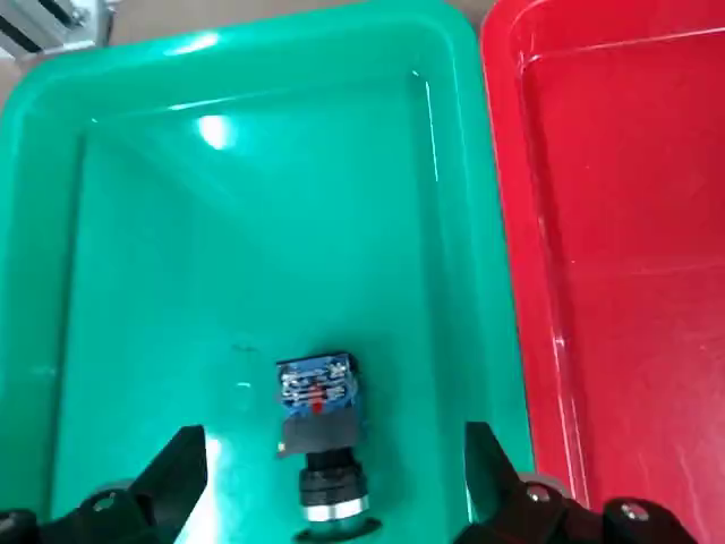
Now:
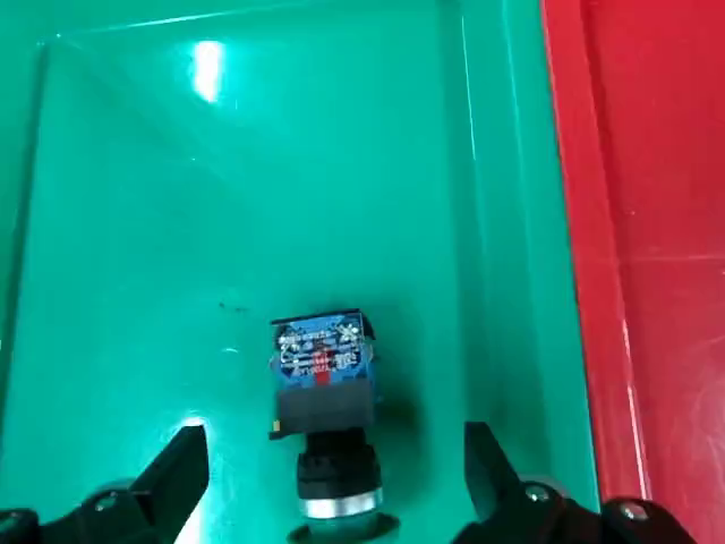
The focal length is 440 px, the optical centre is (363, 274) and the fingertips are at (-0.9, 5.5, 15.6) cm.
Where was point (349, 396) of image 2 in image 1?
[339, 422]
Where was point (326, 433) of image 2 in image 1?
[322, 452]
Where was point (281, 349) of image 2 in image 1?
[283, 385]
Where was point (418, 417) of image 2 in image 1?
[397, 438]
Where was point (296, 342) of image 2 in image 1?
[295, 379]
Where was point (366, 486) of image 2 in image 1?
[354, 494]
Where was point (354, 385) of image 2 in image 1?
[342, 413]
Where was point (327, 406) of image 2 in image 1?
[322, 430]
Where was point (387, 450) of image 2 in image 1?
[372, 465]
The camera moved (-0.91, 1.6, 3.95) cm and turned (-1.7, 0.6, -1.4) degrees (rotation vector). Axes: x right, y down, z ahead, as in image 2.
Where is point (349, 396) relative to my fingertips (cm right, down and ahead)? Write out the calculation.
Same point in image 1: (339, 422)
Lens distortion: small
Without the rotation = (339, 422) rotated by (1.7, -0.6, 1.4) degrees = (331, 407)
Disparity in x = 331 - 349 = -18 px
Pixels from centre = 331 - 363 = -32 px
Depth = (focal length × move right - pixels from centre × move ahead) / disparity = (440 × (-0.91) - (-32) × 3.95) / (-18) = (-400.4 - (-126.4)) / (-18) = -274 / (-18) = 15.2 cm
Right of the camera = (x - centre x) × depth / focal length = (349 - 363) × 15.2 / 440 = -0.5 cm
Down from the camera = (y - centre y) × depth / focal length = (396 - 274) × 15.2 / 440 = 4.2 cm
Offset = (right, down, depth) - fingertips = (-0.5, 4.2, 15.2) - (-0.9, 5.5, 15.6) = (0.4, -1.3, -0.4) cm
If I closed now, would that point be between the fingertips? maybe
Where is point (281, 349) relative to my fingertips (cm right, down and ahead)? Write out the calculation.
Same point in image 1: (283, 385)
Lens distortion: small
Without the rotation = (283, 385) rotated by (1.7, -0.6, 1.4) degrees = (276, 369)
Disparity in y = 369 - 349 = 20 px
Pixels from centre = 369 - 274 = 95 px
Depth = (focal length × move down - pixels from centre × move ahead) / disparity = (440 × 1.6 - 95 × 3.95) / 20 = (704 - 375.25) / 20 = 328.75 / 20 = 16.4 cm
Right of the camera = (x - centre x) × depth / focal length = (281 - 363) × 16.4 / 440 = -3.1 cm
Down from the camera = (y - centre y) × depth / focal length = (349 - 274) × 16.4 / 440 = 2.8 cm
Offset = (right, down, depth) - fingertips = (-3.1, 2.8, 16.4) - (-0.9, 5.5, 15.6) = (-2.2, -2.7, 0.8) cm
If I closed now, would that point be between the fingertips? no
